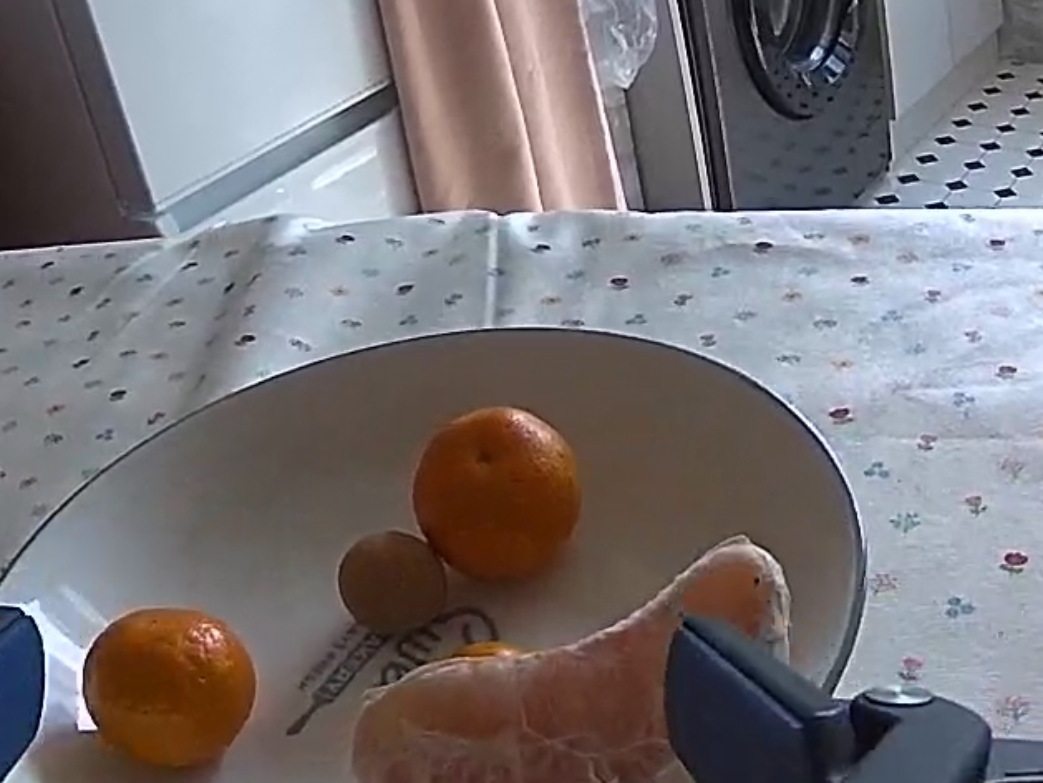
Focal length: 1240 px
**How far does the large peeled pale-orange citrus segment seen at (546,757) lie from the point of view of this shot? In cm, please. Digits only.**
22.2

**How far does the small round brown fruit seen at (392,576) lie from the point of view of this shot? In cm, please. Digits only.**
29.6

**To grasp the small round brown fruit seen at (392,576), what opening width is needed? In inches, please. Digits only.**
1.1

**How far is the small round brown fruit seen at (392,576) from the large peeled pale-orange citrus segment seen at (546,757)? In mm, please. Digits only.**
82

